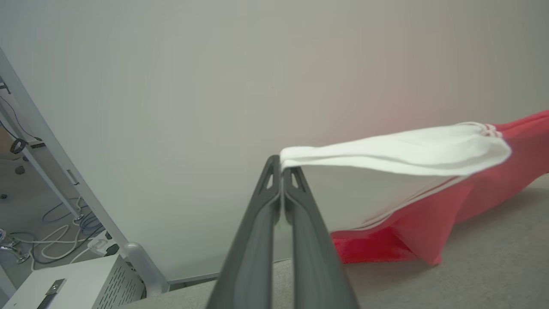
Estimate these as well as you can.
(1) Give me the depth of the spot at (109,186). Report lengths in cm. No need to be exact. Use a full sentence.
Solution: Looking through the camera, the spot at (109,186) is about 40 centimeters away.
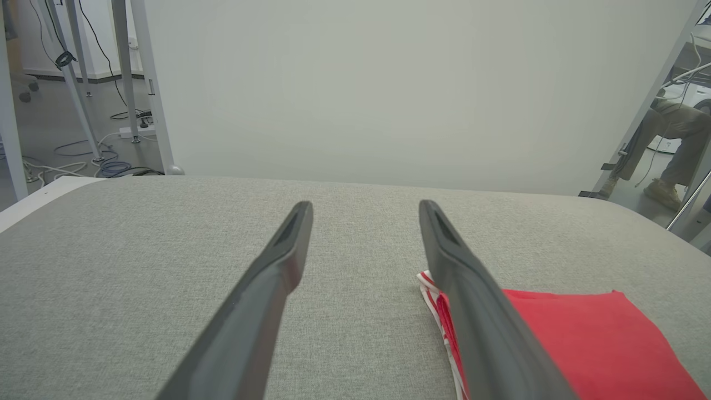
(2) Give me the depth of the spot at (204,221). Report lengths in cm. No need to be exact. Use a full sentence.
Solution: Looking through the camera, the spot at (204,221) is about 33 centimeters away.
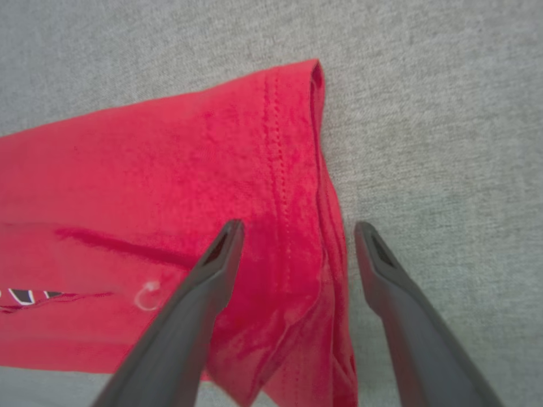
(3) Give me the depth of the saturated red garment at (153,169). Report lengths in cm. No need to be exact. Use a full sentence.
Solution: Looking through the camera, the saturated red garment at (153,169) is about 12 centimeters away.
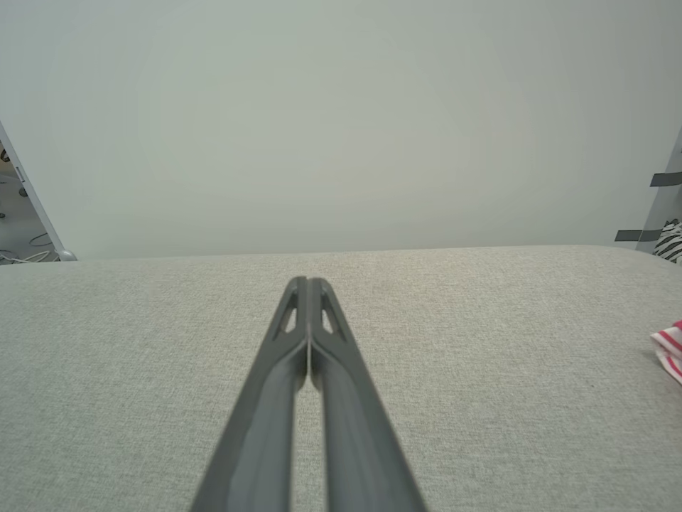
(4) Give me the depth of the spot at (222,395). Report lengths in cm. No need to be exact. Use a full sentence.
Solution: Looking through the camera, the spot at (222,395) is about 25 centimeters away.
